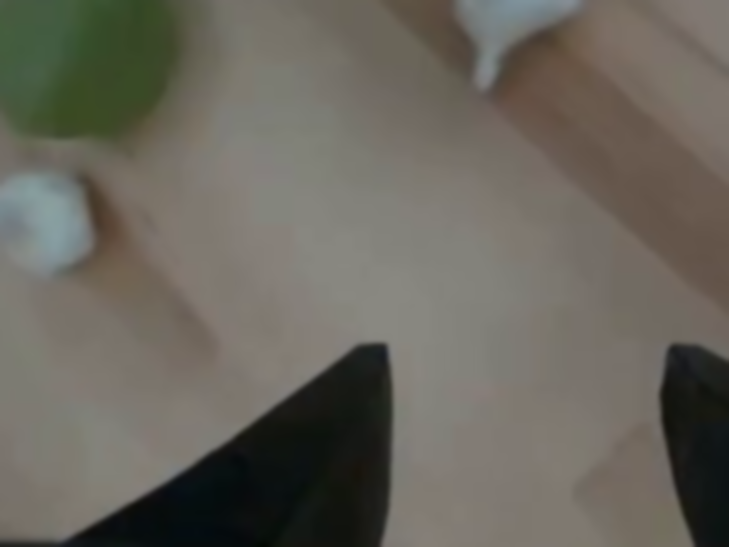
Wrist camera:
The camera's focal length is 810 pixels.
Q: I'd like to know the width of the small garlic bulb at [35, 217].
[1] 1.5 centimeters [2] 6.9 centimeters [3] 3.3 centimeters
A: 3
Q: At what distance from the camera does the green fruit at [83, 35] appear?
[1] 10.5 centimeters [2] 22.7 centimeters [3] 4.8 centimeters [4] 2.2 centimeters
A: 2
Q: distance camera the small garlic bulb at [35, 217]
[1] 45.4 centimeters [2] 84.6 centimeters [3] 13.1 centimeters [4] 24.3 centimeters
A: 4
